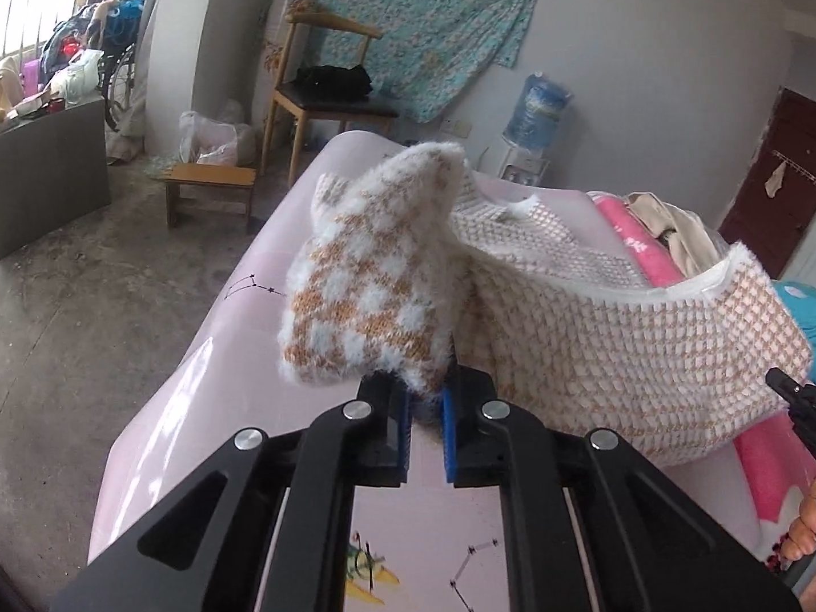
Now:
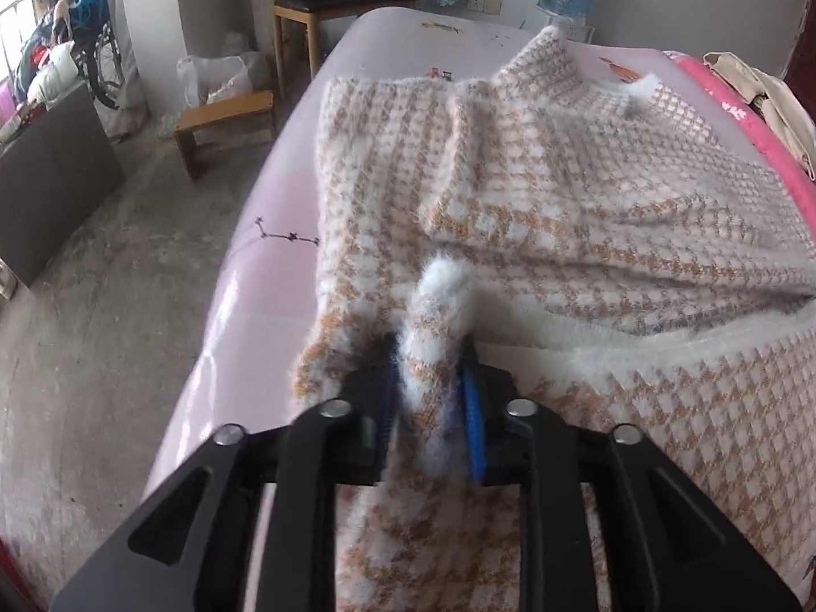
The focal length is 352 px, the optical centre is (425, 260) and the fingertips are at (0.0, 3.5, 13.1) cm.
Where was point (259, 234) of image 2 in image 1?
[251, 284]
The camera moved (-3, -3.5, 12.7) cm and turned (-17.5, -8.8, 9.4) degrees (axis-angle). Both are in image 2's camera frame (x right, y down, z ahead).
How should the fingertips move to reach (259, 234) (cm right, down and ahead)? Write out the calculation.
In image 1: (251, 284)
Lens distortion: too large to triangulate
Estimated depth ≈ 16.4 cm
Right of the camera ≈ -8.4 cm
Down from the camera ≈ -1.3 cm
From the fingertips = (right, down, depth) - fingertips = (-8.4, -1.3, 16.4) - (0.0, 3.5, 13.1) = (-8.4, -4.8, 3.3) cm
Between the fingers? no
